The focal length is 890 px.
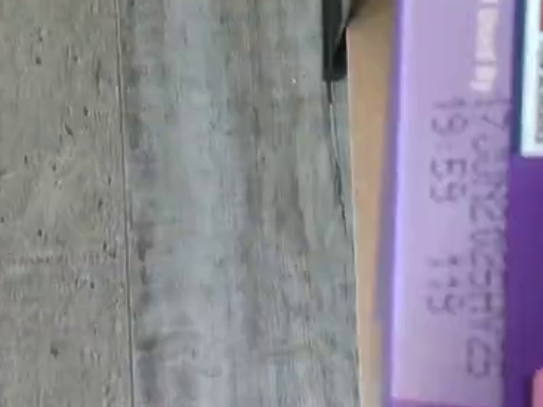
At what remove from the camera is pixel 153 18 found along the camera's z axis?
374mm

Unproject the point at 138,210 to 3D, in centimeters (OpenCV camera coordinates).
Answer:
(-5.5, 0.3, 37.1)

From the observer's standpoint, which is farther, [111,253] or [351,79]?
[111,253]

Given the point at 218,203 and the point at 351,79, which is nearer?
the point at 351,79

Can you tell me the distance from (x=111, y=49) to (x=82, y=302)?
10.5 cm

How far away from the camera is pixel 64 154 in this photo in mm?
372

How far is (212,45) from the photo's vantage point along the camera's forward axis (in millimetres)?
373

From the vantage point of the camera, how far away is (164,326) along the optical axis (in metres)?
0.370

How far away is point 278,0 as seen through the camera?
14.72 inches

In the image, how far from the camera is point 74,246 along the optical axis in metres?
0.371

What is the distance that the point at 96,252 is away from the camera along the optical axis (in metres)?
0.371

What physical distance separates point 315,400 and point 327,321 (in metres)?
0.032

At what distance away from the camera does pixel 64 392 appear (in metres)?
0.369

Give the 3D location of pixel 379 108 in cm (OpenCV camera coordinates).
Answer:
(3.6, -3.2, 29.7)

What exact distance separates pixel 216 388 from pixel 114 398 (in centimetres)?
4.2

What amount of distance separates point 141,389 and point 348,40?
0.551 ft

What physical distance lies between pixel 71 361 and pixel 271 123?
0.127 metres

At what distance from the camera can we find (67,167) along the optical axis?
0.372 meters

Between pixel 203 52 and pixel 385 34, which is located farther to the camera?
pixel 203 52

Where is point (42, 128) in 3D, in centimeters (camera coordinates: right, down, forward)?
(-9.5, -3.1, 37.3)

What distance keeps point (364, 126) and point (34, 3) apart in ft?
0.526
